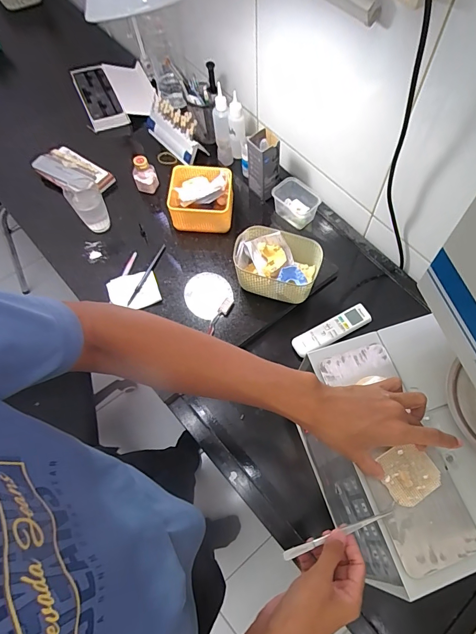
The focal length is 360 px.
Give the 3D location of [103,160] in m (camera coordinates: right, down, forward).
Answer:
(-0.348, -0.405, 1.143)

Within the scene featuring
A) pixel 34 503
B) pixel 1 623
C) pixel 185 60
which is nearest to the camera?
pixel 1 623

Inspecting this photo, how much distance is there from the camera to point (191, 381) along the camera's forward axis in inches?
13.97

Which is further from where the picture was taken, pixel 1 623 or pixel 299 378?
pixel 299 378

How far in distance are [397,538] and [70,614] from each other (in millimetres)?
323

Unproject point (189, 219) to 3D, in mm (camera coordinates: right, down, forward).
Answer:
(-91, -194, 860)

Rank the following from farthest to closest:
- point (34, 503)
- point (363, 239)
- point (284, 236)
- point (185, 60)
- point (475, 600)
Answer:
point (185, 60) → point (363, 239) → point (284, 236) → point (475, 600) → point (34, 503)

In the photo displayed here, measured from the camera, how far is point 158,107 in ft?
3.410

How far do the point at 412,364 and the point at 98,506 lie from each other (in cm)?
43.4

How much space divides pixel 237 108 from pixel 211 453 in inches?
31.41

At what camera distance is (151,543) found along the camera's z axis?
1.230 feet

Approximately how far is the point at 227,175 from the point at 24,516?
759mm

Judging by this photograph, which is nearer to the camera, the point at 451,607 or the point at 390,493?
the point at 390,493

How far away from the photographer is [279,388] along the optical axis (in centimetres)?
34.2

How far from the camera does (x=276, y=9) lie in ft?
2.576

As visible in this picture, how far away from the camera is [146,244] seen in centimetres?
89.6

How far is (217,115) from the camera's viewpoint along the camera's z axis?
98.7 cm

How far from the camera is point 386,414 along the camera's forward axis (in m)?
0.335

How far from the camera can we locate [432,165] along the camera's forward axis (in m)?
0.650

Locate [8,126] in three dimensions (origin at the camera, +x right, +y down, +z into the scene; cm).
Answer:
(-66.7, -54.1, 130.8)

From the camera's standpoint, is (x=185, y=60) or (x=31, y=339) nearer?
(x=31, y=339)

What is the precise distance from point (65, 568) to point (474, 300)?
408 millimetres

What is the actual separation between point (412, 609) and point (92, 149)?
131.4cm
